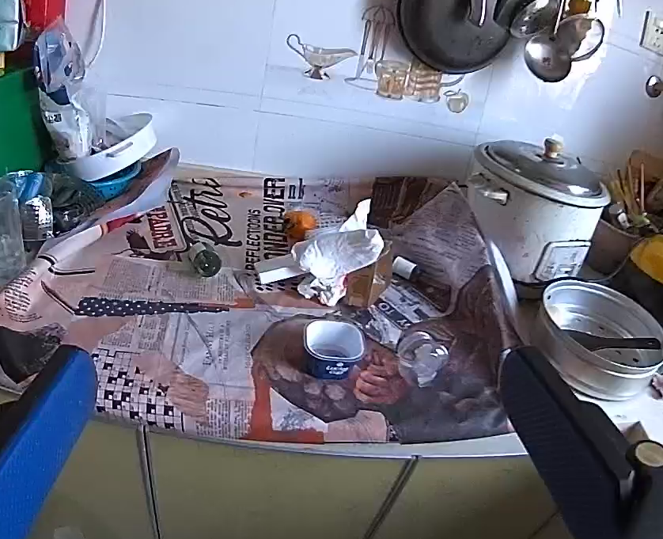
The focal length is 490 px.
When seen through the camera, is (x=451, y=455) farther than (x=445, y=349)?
No

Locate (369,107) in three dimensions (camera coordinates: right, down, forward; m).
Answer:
(0.075, -0.310, 0.902)

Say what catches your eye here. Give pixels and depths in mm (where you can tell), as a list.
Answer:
- rice cooker (538, 208): 698 mm
- crumpled white paper wad (337, 256): 680 mm
- newspaper sheet (217, 335): 600 mm
- small blue-and-white cup (331, 349): 586 mm
- tipped clear glass jar (422, 353)

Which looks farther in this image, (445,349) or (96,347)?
(445,349)

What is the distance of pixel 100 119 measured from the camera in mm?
794

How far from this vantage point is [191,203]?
34.81 inches

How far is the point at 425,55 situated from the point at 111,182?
60.9 centimetres

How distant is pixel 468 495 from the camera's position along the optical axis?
65.0 centimetres

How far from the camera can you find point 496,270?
2.417ft

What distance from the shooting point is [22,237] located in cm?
58.8

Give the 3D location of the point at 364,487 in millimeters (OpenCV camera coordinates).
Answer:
(48, 300, 619)

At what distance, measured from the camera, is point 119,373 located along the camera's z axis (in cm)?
50.6

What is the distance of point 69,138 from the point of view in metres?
0.71

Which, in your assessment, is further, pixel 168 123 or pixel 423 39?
pixel 168 123

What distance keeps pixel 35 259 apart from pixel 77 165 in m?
0.23

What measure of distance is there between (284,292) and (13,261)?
15.61 inches

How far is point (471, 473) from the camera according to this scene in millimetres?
616

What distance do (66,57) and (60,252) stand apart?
1.123 feet
